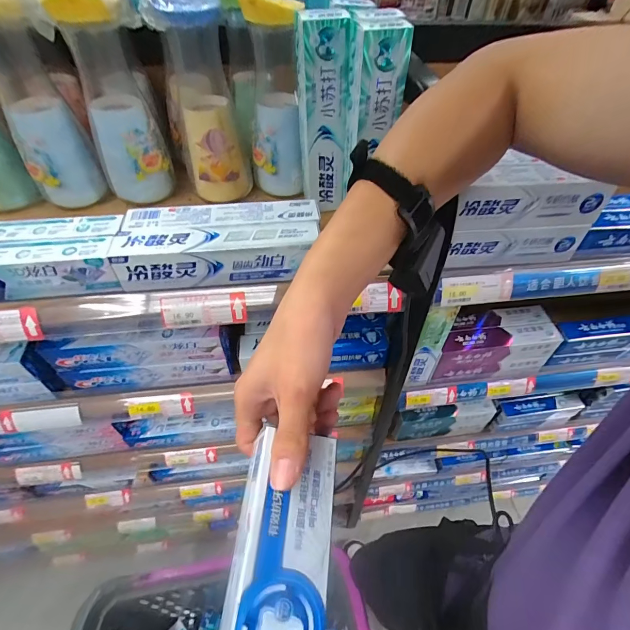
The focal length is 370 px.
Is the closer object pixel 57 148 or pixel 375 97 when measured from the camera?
pixel 375 97

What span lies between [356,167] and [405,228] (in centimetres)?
6.2

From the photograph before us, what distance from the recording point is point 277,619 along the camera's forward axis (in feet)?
0.671

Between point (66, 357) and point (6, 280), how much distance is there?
138 millimetres

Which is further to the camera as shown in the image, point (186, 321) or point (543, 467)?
point (543, 467)

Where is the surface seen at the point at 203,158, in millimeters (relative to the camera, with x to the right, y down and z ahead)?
(-148, -210, 505)

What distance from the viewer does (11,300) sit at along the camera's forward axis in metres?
0.421

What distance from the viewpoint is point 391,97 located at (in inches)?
15.74

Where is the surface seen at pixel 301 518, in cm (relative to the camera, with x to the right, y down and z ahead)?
(-0.8, 12.6, 23.3)

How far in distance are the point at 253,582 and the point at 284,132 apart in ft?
1.593

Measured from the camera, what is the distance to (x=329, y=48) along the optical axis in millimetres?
392

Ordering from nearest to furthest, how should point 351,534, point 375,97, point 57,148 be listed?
1. point 375,97
2. point 57,148
3. point 351,534

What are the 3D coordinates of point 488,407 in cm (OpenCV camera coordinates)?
(38.9, 20.8, 82.7)

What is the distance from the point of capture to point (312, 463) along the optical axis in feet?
0.821

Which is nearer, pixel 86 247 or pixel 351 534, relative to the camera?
pixel 86 247

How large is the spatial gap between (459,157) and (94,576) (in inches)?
69.14

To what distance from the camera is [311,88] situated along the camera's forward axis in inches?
16.54

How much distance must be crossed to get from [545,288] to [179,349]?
1.615 ft

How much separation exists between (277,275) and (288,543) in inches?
11.15

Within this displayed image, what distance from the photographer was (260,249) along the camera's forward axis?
0.410m

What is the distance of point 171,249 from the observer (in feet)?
1.326

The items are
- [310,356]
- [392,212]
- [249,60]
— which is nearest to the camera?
[310,356]

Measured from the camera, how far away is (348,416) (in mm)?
728
